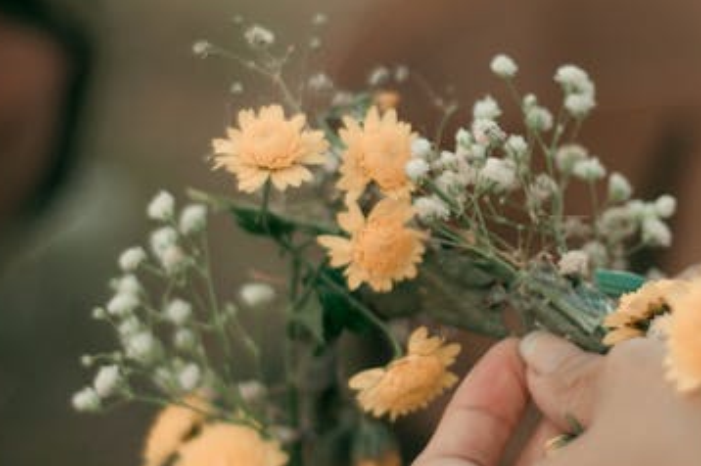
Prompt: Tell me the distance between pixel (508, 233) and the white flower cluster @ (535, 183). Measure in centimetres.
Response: 1.6

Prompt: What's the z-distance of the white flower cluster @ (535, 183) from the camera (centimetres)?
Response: 55.8

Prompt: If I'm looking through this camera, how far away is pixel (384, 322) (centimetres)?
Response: 56.5

